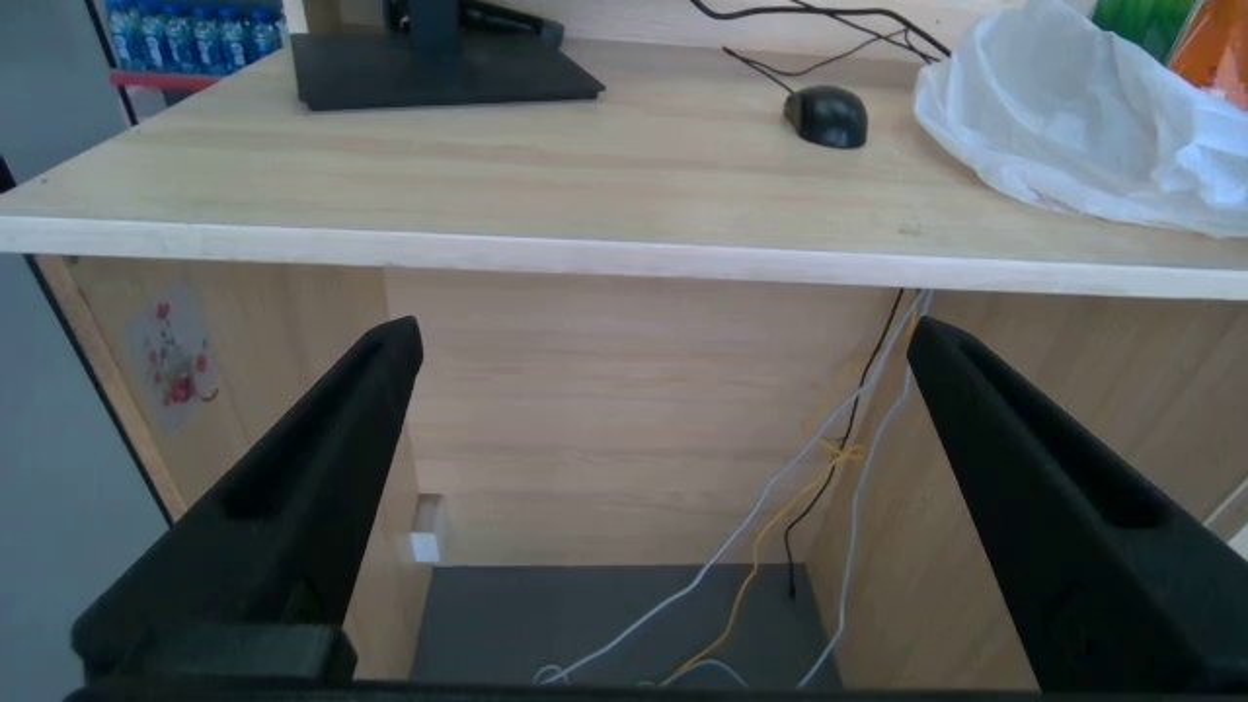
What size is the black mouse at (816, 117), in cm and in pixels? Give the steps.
Physical span ≈ 5.8 cm
Endpoints: (786, 117), (866, 117)
Span in the image = 866 − 786 = 80 px
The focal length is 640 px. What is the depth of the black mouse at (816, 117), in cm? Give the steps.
Depth = focal length × physical span ÷ span in the image = 640 × 5.8 ÷ 80 = 46.4 cm
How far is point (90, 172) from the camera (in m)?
0.331
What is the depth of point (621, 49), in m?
0.644
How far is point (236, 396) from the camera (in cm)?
51.2
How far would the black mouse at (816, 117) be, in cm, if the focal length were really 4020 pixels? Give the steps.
Depth = focal length × physical span ÷ span in the image = 4020 × 5.8 ÷ 80 = 291.4 cm
